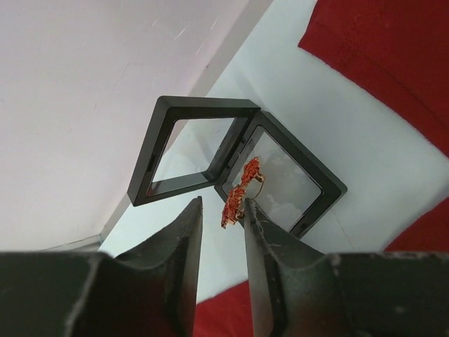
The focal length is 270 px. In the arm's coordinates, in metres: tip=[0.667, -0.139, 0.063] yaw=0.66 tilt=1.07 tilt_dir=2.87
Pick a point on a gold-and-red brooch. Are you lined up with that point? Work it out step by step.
Gold-and-red brooch: at (231, 214)
Going straight down, the gripper lands at: (264, 194)
Offset right in the picture ≈ -0.010 m
Offset up in the picture ≈ -0.011 m
Picture right, in the arm's axes = (cos(yaw), sin(yaw)) = (cos(0.66), sin(0.66)) = (0.790, 0.613)
Picture up, in the arm's axes = (-sin(yaw), cos(yaw)) = (-0.613, 0.790)
Move = offset right · picture right + offset up · picture up = -0.010 · (0.790, 0.613) + (-0.011) · (-0.613, 0.790) = (-0.001, -0.015) m
New position = tip + move = (0.667, -0.139) + (-0.001, -0.015) = (0.666, -0.154) m
Distance to move = √((-0.001)² + (-0.015)²) = 0.015 m
Lined up (within 0.02 m)? 0.015 < 0.02, so yes
